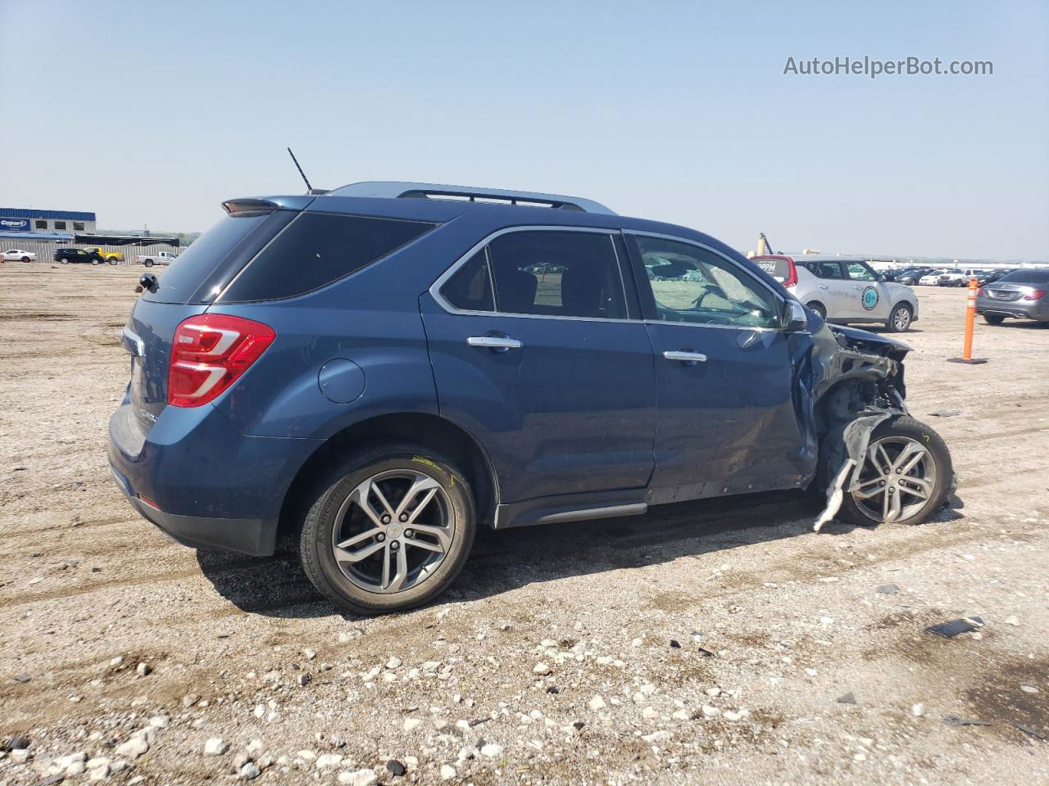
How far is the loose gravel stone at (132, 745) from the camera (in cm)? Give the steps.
Edges: (116, 755), (146, 737)
Real size ≈ 11.7 cm
Size in pixels = √((146 - 116)² + (755 - 737)²) = 35 px
Focal length ≈ 800 px
Distance from the camera = focal length · real size / size in pixels = 800 · 11.7 / 35 = 267.4 cm
